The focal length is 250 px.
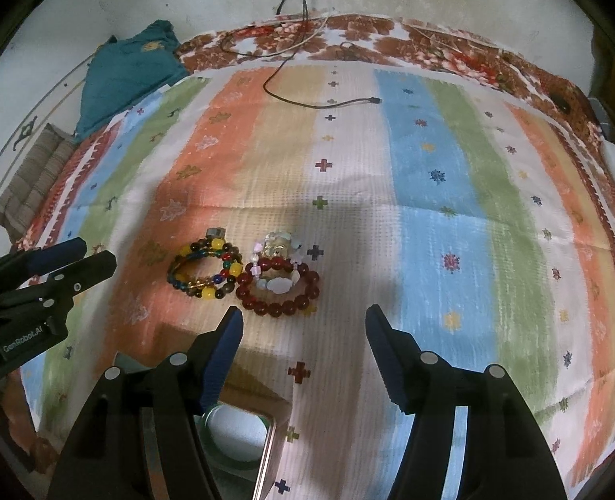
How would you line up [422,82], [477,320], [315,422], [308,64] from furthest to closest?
[308,64] → [422,82] → [477,320] → [315,422]

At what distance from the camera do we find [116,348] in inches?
7.70

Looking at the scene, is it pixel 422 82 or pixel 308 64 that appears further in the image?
pixel 308 64

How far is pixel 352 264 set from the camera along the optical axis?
9.00 inches

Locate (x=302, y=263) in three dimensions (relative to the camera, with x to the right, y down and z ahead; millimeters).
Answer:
(-5, 13, 235)

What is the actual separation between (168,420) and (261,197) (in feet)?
0.838

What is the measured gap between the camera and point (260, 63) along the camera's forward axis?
464 mm

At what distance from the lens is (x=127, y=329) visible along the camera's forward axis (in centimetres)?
20.7

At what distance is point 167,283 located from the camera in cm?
23.3

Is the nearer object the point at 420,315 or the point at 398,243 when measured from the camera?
the point at 420,315

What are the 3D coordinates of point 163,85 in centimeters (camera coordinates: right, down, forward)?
(-40.6, -46.5, 48.2)

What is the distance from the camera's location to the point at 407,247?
0.228m

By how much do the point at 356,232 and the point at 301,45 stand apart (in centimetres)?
59.0

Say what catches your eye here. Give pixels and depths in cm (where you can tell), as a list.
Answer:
- multicoloured bead bracelet (205, 272)
- dark red bead bracelet (275, 309)
- square metal tin (239, 437): 16.0 cm

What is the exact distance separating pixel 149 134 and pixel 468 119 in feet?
2.026

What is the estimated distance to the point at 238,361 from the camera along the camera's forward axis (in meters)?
0.198

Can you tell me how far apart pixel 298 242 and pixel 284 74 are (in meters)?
0.403

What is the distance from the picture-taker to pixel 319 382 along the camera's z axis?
0.183 m
